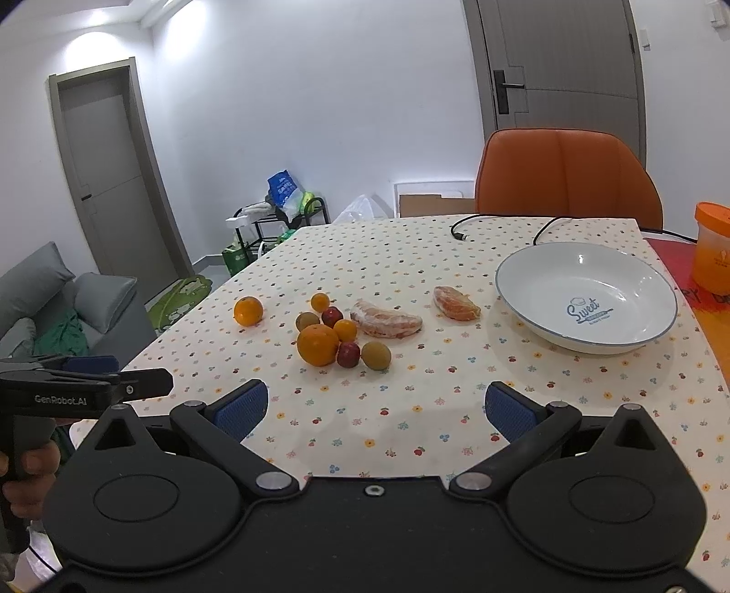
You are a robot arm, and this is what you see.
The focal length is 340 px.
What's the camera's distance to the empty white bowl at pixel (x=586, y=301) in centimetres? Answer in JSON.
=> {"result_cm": 33}
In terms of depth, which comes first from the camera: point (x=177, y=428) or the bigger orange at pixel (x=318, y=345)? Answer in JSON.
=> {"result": "point (x=177, y=428)"}
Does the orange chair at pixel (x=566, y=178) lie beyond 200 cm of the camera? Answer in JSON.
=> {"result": false}
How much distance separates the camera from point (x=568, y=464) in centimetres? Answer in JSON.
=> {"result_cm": 6}
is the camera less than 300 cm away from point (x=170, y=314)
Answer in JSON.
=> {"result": true}
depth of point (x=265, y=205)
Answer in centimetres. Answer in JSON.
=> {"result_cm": 206}
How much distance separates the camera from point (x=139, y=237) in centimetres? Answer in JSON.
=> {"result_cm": 227}
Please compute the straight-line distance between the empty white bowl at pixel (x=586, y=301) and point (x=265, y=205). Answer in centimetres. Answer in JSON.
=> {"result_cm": 207}
